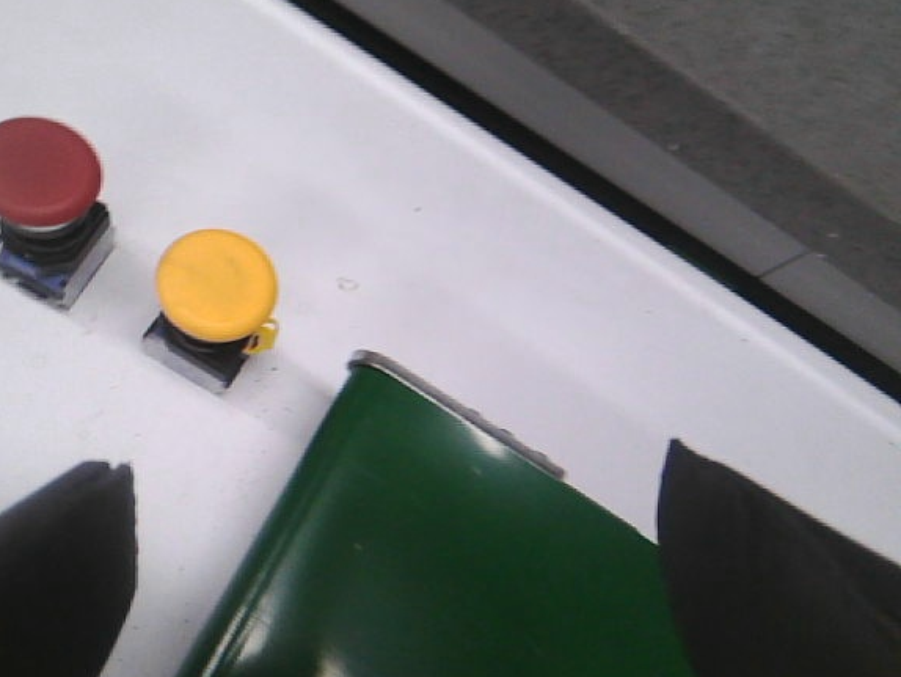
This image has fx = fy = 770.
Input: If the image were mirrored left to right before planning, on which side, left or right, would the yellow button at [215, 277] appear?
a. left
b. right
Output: b
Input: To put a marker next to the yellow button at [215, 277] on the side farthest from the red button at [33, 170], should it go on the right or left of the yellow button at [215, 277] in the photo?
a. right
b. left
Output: a
